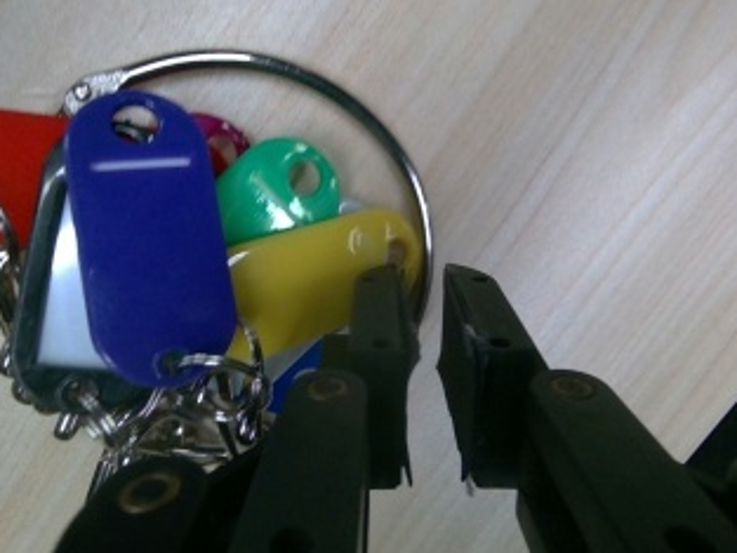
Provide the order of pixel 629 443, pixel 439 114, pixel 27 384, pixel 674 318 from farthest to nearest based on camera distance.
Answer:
pixel 674 318, pixel 439 114, pixel 27 384, pixel 629 443

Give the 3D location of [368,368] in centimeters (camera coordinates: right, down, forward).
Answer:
(0.0, 1.3, 7.1)

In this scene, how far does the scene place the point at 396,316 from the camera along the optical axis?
79 mm

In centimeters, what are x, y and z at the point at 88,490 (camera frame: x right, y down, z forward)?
(-6.5, 5.0, 11.8)

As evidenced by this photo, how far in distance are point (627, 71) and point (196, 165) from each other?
0.093 meters

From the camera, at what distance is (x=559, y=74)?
10.8cm

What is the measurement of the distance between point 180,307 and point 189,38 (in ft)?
0.171

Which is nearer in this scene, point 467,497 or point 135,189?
point 135,189

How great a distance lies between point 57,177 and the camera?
7.9 cm

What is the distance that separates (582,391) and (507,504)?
8.2 cm

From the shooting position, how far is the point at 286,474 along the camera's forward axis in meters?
0.054

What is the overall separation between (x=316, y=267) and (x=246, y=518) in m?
0.043

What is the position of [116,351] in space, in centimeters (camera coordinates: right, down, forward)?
(-3.9, 1.2, 7.8)

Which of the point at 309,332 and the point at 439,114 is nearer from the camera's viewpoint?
the point at 309,332

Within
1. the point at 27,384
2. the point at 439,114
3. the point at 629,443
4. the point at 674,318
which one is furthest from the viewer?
the point at 674,318

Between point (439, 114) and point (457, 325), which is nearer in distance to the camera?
point (457, 325)

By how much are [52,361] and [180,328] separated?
0.022 m

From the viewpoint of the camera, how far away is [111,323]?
7.8 centimetres

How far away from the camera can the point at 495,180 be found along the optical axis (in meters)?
0.112

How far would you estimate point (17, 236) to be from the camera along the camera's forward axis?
77 millimetres

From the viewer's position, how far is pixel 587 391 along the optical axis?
68 mm

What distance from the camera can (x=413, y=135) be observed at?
107 mm
